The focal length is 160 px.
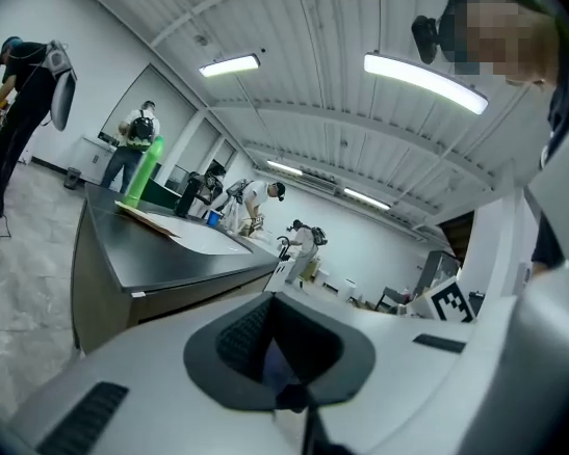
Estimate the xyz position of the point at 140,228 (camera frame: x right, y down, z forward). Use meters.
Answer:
(-0.334, 0.006, 0.282)

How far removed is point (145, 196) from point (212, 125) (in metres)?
2.580

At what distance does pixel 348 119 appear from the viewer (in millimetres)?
1916

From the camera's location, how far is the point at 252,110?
2.550m

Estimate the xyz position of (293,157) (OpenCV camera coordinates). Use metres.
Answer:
(0.271, -1.860, 3.928)

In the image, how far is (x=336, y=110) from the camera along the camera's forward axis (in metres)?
1.989

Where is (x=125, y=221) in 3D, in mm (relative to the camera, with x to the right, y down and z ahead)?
(-355, -7, 251)

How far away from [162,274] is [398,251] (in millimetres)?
5412

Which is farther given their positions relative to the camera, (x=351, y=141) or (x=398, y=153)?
(x=351, y=141)

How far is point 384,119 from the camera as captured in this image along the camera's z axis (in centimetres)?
174.6

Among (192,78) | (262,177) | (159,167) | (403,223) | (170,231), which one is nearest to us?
(170,231)

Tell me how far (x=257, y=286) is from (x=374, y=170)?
345.6cm

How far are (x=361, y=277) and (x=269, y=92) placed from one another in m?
5.083

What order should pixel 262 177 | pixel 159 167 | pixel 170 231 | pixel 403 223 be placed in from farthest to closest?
pixel 262 177 > pixel 403 223 > pixel 159 167 > pixel 170 231

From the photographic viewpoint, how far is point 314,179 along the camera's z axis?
4.461 metres

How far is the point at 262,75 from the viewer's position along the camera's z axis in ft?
5.840

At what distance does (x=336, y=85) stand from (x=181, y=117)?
3.306 m

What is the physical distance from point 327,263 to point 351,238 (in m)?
1.034

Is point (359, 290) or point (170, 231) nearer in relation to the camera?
point (170, 231)

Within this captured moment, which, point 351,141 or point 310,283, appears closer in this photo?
point 351,141

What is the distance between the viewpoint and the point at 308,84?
5.657 feet

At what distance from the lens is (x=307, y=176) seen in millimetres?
4391

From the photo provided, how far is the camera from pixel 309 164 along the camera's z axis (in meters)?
3.795
